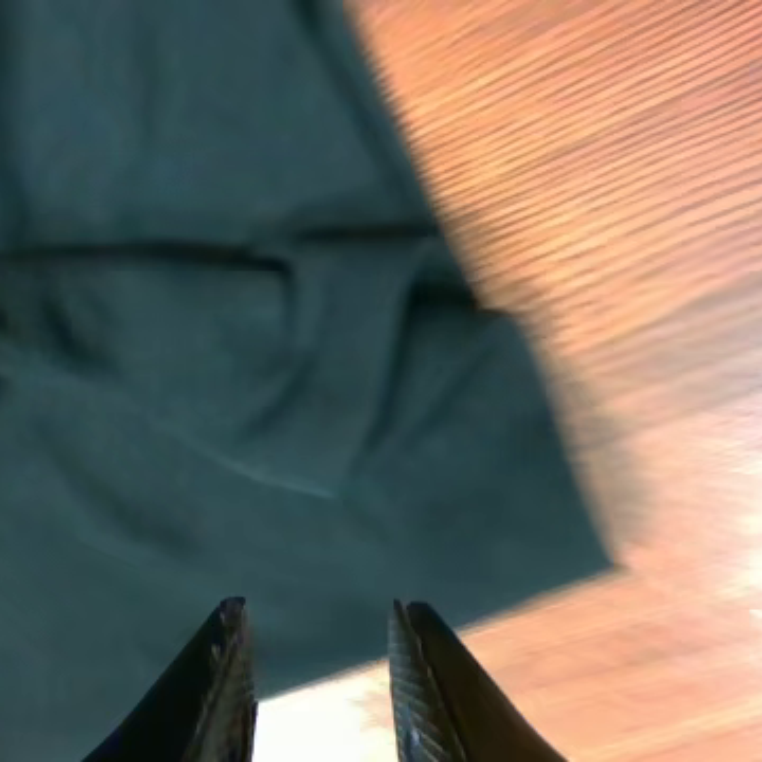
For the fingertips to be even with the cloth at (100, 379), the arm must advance 11.2 cm.
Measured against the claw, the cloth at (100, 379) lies left.
